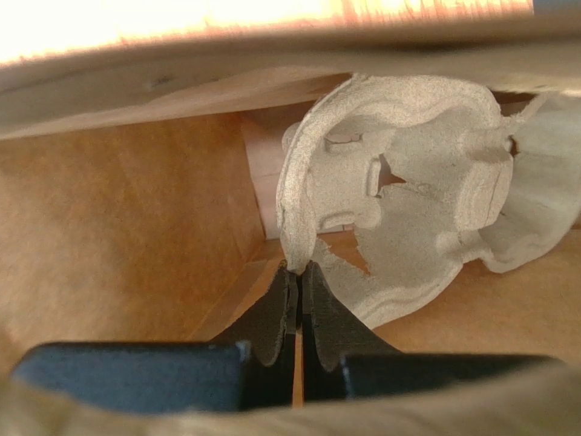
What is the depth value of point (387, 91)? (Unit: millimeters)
123 mm
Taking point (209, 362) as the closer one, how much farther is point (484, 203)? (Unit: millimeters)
137 mm
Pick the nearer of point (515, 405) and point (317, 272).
Point (515, 405)
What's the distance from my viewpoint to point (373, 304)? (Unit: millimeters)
161 mm
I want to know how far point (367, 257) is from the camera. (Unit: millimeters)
180 mm
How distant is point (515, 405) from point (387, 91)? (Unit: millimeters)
109 mm
